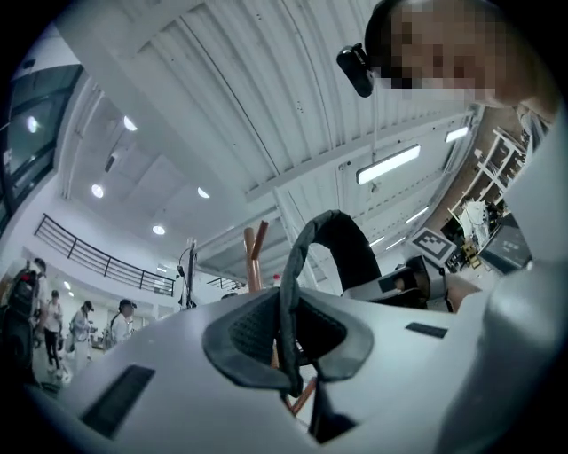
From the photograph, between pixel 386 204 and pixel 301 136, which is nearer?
pixel 301 136

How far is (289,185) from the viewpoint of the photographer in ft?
4.955

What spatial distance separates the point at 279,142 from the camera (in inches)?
49.66

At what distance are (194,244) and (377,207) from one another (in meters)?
3.669

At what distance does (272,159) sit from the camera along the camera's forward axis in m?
1.391

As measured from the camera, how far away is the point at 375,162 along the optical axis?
1.406 m

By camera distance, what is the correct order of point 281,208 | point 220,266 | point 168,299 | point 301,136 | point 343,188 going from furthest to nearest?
1. point 168,299
2. point 343,188
3. point 301,136
4. point 220,266
5. point 281,208

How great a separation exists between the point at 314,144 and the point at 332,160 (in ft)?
0.918

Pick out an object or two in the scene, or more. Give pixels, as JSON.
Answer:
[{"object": "strap", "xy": [331, 238]}]

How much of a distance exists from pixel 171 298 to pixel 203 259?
5813 mm

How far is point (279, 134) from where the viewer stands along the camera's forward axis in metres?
1.195

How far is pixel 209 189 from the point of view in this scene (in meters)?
1.218

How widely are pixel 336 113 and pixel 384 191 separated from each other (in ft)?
7.304

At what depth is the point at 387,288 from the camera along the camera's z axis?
137 mm

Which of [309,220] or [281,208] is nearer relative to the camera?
[281,208]

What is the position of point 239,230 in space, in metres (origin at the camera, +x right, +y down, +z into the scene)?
(-0.211, 0.029, 0.612)

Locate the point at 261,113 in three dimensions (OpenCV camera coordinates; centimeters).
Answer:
(-20.3, -100.9, 98.9)

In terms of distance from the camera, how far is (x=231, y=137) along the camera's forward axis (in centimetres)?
108.5
